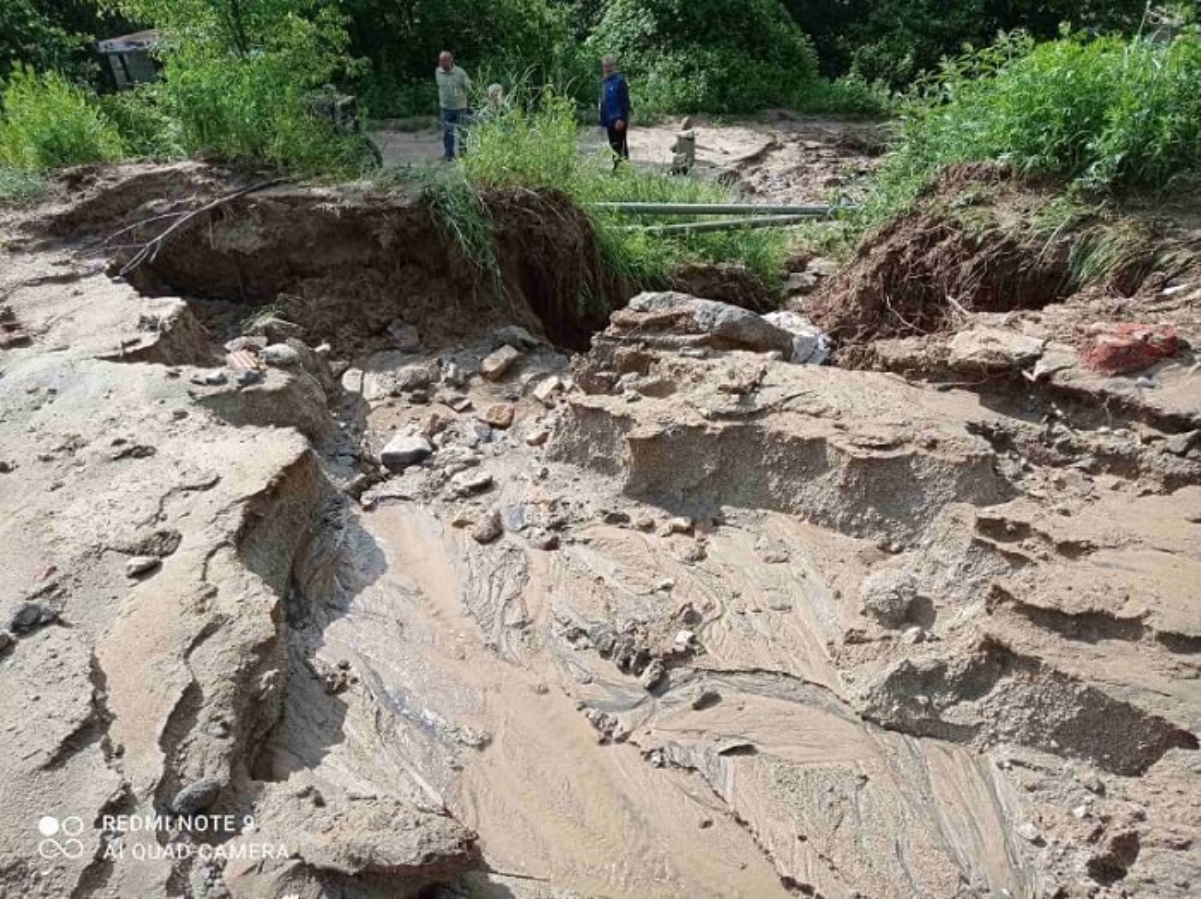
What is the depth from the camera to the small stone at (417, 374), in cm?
550.6
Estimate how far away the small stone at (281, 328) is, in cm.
548.4
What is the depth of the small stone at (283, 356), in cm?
488.7
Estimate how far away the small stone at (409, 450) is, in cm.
473.8
